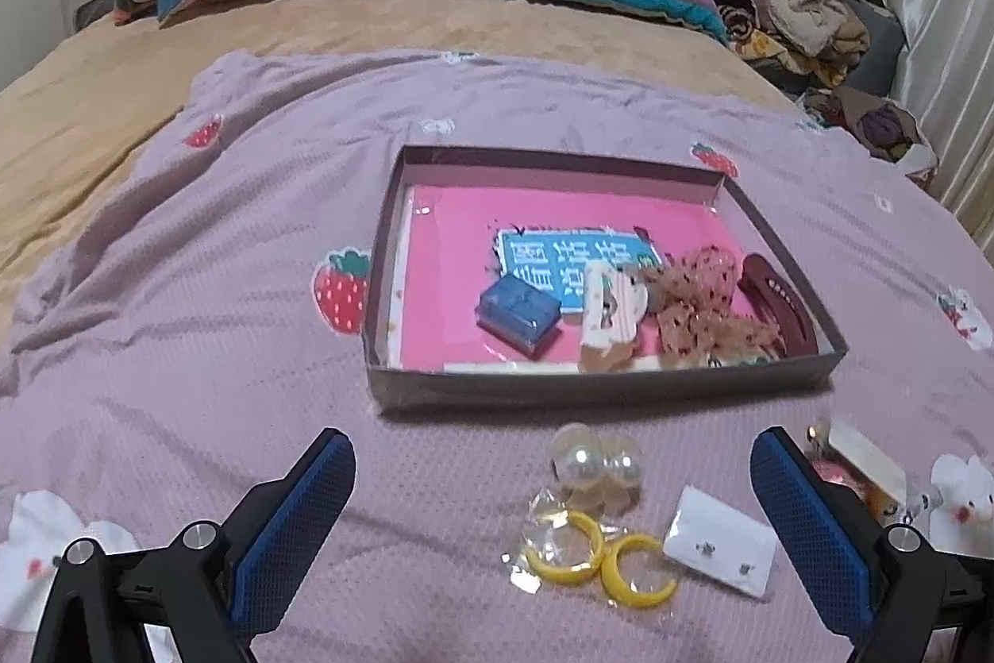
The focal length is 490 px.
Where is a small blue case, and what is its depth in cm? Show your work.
Pixel: (515, 316)
Opposite edges: (484, 291), (551, 333)
Size in the image = sqrt((551 - 484)**2 + (333 - 291)**2) = 79 px
True size ~ 4.6 cm
Depth = focal length * true size / size in the image = 490 * 4.6 / 79 = 28.5 cm
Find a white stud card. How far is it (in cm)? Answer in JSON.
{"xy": [718, 549], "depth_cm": 20.7}
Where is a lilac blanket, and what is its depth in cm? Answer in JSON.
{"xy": [152, 351], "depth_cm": 23.2}
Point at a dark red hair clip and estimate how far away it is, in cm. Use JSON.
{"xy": [776, 303], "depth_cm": 33.0}
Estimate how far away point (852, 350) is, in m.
0.342
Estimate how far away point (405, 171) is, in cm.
38.2
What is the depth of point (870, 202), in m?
0.556
